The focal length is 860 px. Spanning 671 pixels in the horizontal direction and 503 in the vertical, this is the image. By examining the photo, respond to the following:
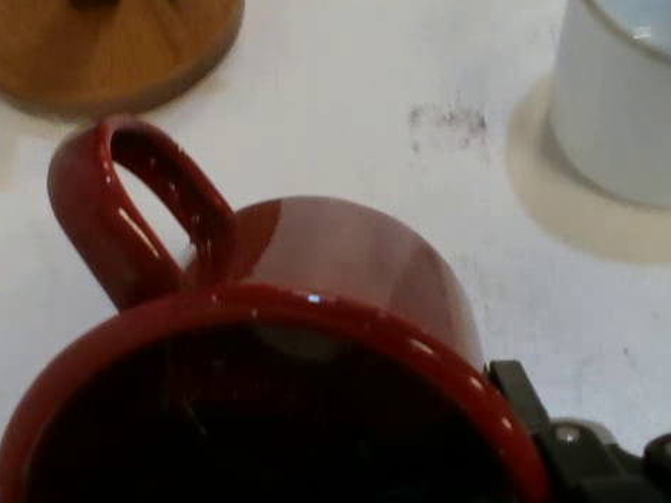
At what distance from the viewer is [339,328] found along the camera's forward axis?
0.121 metres

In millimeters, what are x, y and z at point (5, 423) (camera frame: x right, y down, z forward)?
(-130, 68, 343)

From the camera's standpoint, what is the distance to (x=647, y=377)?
12.77 inches

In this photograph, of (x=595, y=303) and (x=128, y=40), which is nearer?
(x=595, y=303)

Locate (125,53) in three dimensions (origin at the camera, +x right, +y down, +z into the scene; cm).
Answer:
(-9.8, -9.3, 40.9)

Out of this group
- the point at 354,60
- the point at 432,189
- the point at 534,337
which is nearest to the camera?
the point at 534,337

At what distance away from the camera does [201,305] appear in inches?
4.76

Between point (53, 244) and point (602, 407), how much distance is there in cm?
23.6

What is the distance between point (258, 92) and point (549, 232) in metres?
0.149

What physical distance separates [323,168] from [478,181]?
6.8cm

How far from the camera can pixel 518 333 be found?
13.29 inches

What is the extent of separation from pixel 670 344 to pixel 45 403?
0.859 feet

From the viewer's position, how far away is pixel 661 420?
0.317 metres

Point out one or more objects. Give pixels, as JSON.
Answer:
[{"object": "red mug", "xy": [287, 404]}]

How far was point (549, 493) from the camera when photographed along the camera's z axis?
12.7 cm

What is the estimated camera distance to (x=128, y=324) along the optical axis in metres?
0.124

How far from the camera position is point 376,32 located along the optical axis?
41.6 cm

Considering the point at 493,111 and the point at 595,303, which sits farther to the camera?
the point at 493,111
